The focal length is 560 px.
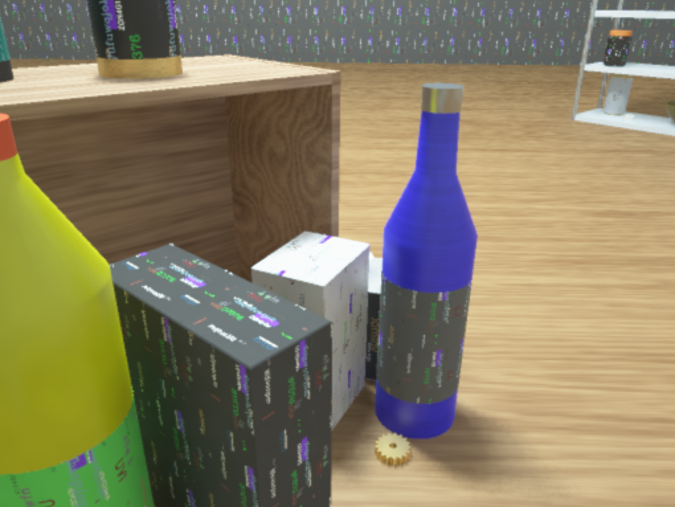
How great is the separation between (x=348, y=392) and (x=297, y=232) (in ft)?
0.618

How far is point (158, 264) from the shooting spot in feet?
1.224

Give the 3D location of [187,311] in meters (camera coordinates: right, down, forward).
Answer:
(-0.086, 0.033, 0.317)

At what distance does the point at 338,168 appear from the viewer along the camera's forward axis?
1.797 feet

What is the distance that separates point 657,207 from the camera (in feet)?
3.509

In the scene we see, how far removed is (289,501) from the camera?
329 mm

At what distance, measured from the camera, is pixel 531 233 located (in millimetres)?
942

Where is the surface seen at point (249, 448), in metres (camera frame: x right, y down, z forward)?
(-0.047, 0.104, 0.295)

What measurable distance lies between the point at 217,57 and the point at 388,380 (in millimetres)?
396

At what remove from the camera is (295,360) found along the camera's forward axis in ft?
0.966

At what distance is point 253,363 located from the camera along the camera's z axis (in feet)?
0.895

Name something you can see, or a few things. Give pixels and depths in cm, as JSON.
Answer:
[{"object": "box", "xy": [230, 412], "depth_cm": 29.6}, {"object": "bottle", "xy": [426, 281], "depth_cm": 43.3}, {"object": "gear", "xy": [392, 449], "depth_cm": 47.5}]

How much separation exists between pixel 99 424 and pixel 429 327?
26.1cm

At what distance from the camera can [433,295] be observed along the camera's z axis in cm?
43.7
